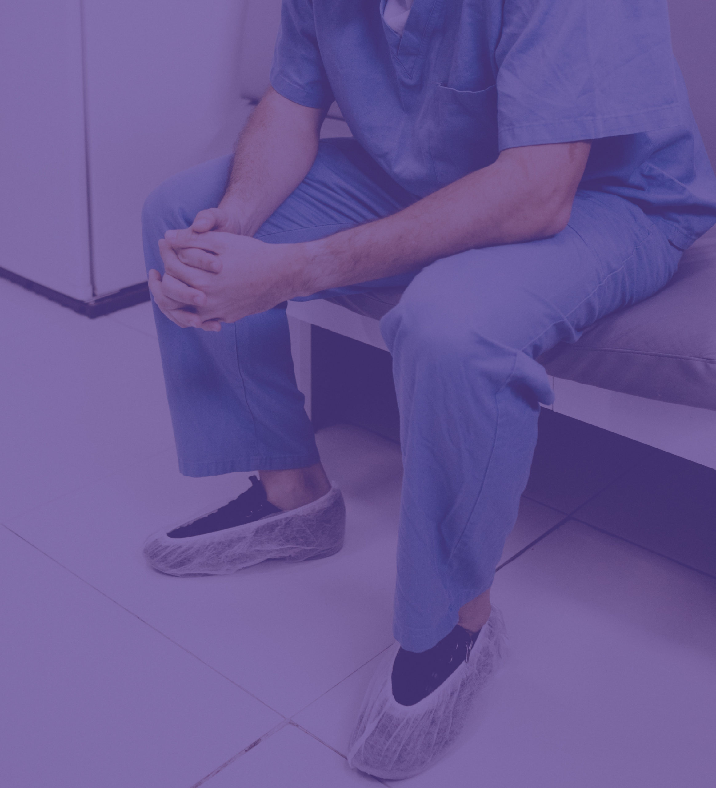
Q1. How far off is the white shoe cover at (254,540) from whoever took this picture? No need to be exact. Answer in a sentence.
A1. It's roughly 177 cm from the lens.

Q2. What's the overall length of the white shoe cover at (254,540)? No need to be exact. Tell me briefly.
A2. About 27 cm.

